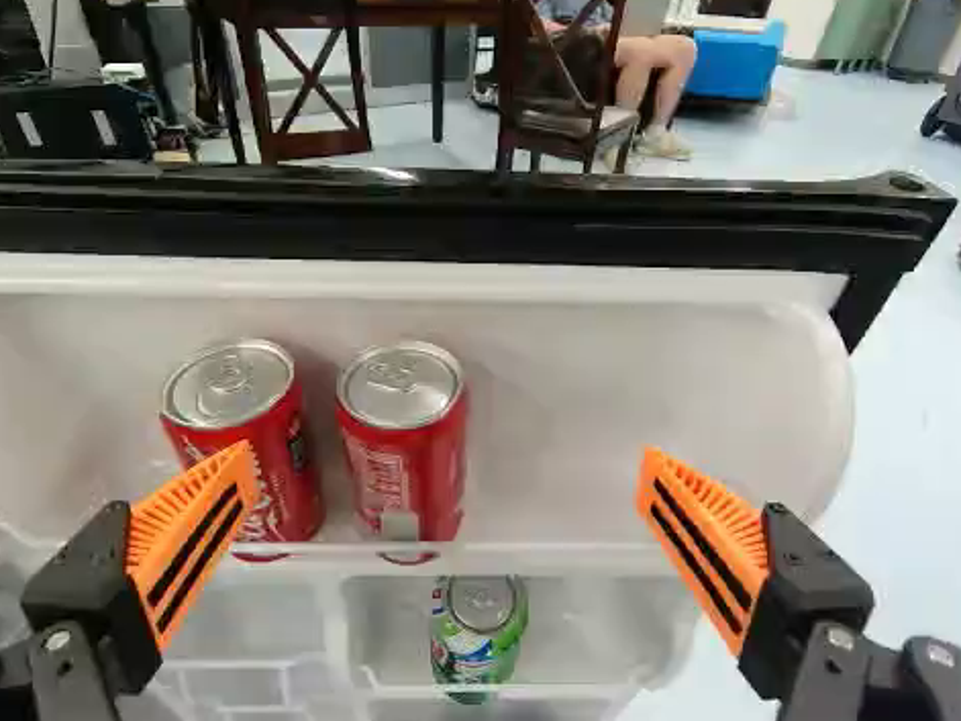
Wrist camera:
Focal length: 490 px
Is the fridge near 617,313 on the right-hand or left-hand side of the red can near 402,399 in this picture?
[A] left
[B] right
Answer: [B] right
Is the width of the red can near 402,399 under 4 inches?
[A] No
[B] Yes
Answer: [B] Yes
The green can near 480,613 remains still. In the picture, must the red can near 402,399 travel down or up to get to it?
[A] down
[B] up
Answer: [A] down
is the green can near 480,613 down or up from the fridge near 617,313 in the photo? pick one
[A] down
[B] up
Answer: [A] down
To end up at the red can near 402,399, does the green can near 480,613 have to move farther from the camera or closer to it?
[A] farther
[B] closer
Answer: [B] closer
